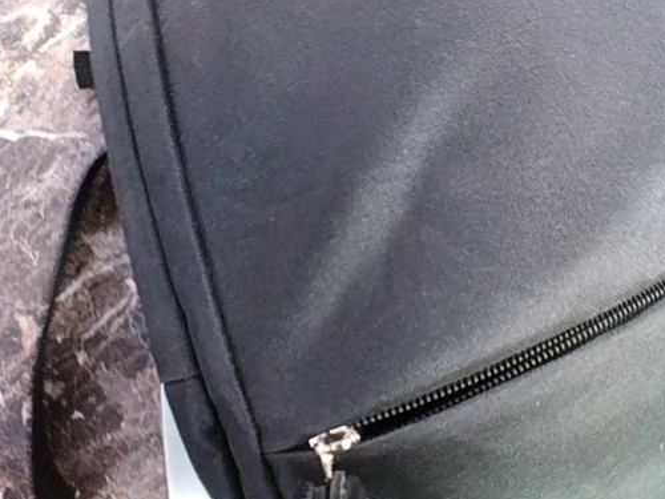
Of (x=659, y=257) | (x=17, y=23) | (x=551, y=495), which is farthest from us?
(x=17, y=23)

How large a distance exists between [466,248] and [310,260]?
0.183ft

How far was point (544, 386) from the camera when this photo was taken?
5.72 inches

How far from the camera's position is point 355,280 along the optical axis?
0.520ft

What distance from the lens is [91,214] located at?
7.45 inches

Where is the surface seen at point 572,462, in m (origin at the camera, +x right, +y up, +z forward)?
(0.090, -0.079, 0.141)

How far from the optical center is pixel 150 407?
0.563ft

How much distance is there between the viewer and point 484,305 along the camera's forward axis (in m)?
0.15

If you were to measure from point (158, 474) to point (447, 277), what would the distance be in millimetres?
140

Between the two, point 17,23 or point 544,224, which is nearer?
point 544,224

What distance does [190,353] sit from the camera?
156 mm

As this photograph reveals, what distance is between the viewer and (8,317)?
0.559 ft

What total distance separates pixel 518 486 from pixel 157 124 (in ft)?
0.62

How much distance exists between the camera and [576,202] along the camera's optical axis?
163 mm

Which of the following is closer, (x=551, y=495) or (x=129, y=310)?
(x=551, y=495)

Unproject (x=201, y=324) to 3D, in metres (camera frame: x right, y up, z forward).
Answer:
(-0.046, -0.026, 0.156)

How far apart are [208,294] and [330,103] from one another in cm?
8.5

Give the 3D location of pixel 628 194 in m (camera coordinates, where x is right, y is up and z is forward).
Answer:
(0.125, 0.023, 0.164)

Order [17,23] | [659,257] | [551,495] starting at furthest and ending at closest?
1. [17,23]
2. [659,257]
3. [551,495]

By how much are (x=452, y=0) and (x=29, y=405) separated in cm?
25.9

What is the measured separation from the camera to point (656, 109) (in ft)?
0.57

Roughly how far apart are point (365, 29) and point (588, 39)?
0.11 m

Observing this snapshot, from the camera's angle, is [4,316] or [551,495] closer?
[551,495]
